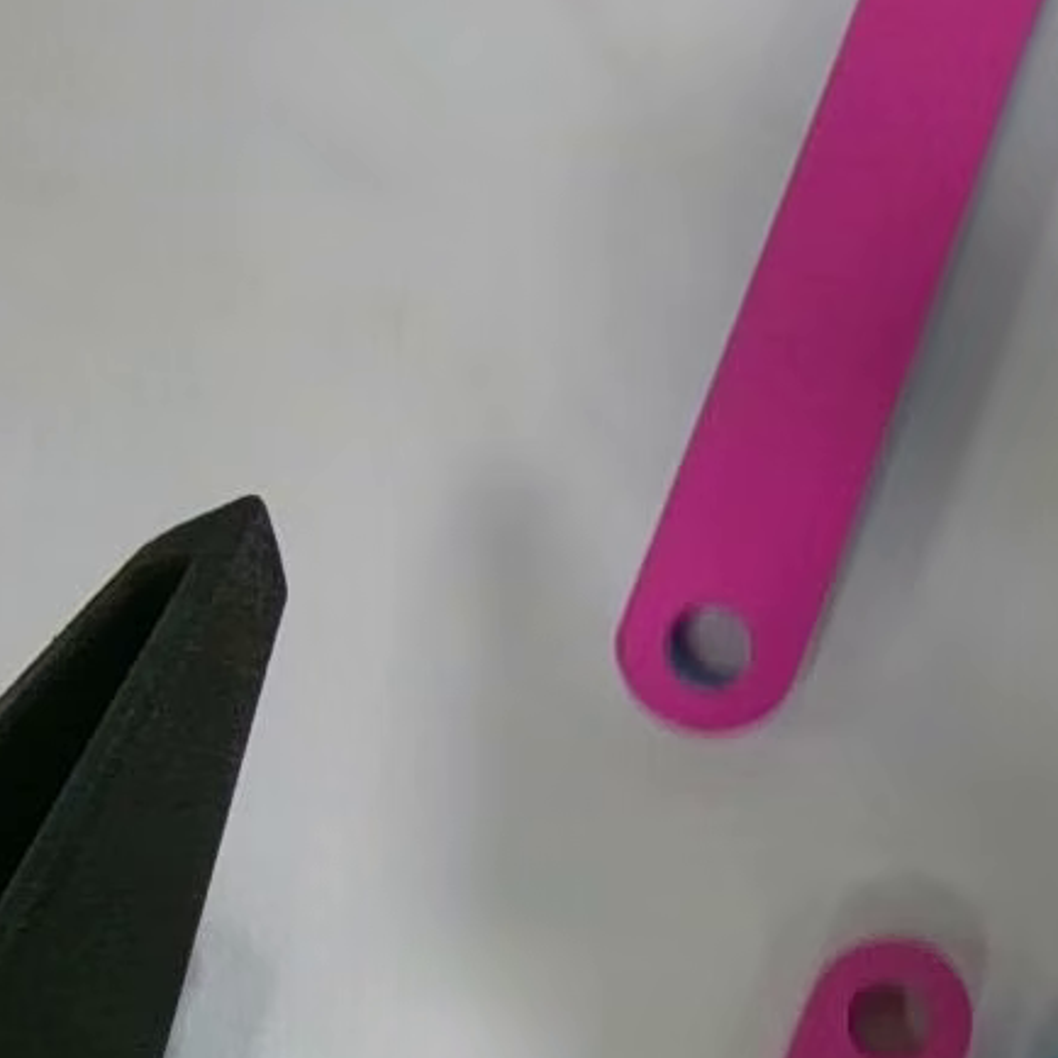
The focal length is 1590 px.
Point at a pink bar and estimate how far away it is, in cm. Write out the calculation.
Location: (752, 532)
Edge pixels: (787, 188), (951, 248)
Size in pixels = sqrt((951 - 787)^2 + (248 - 188)^2) = 175 px
Actual size: about 2.0 cm
Distance = focal length * actual size / size in pixels = 1590 * 2.0 / 175 = 18.2 cm
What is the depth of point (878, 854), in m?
0.18
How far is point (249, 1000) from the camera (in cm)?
17.7
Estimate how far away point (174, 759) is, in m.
0.10
